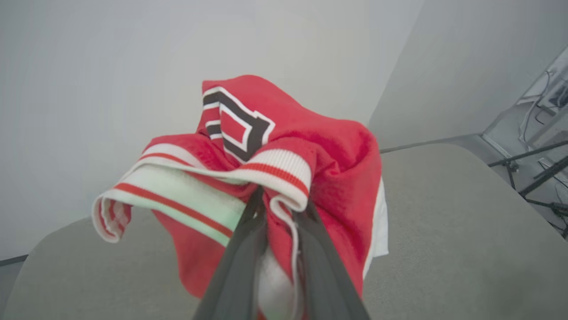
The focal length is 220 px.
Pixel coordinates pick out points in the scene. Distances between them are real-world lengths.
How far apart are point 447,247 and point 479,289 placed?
0.080 meters

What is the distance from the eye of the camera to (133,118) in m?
0.468

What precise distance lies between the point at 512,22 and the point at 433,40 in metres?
0.260

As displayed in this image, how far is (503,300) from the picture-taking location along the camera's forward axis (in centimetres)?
36.1

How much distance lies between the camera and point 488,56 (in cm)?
65.4

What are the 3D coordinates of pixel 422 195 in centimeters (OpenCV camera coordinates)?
(32.7, 9.8, 50.6)

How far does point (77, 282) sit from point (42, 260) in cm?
8.8

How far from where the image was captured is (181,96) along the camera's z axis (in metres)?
0.461

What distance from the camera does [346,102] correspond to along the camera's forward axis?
0.597 m

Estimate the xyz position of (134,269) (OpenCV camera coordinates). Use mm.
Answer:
(-235, 182, 334)

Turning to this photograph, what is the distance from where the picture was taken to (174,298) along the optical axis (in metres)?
0.309

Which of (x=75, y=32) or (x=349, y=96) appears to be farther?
(x=349, y=96)

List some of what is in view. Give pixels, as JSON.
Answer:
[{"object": "garment", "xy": [337, 150]}]

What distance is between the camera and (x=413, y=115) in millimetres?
771

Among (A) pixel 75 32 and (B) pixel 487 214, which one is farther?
(B) pixel 487 214

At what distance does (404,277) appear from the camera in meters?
0.364

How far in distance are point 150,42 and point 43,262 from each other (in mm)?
408

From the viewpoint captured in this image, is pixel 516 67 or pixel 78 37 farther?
pixel 516 67
